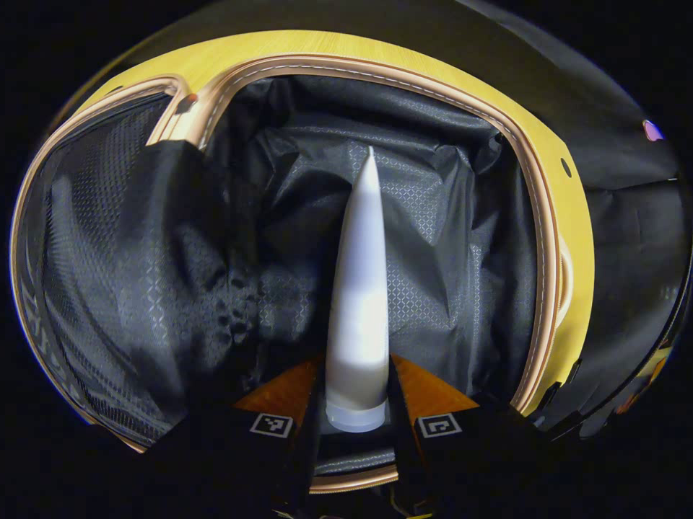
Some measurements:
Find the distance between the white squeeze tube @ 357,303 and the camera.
about 10.7 centimeters
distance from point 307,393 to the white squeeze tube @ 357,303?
about 5.8 centimeters
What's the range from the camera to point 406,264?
about 15.7 centimeters
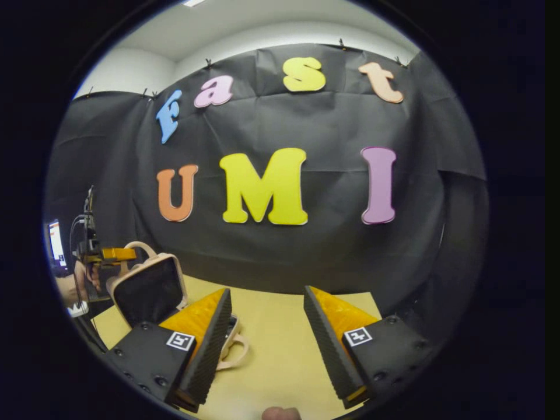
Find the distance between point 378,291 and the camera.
about 68.5 centimeters
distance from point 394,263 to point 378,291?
about 15.8 centimeters
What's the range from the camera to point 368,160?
about 63.0 centimeters
